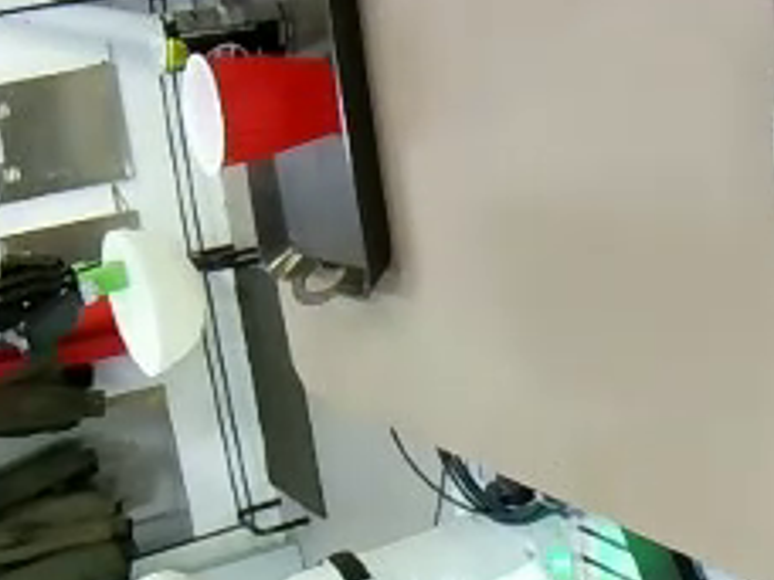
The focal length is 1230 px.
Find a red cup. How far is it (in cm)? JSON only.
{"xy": [256, 110], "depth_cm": 90.6}
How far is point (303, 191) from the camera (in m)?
1.098
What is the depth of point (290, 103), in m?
0.926
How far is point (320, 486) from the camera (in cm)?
422.7
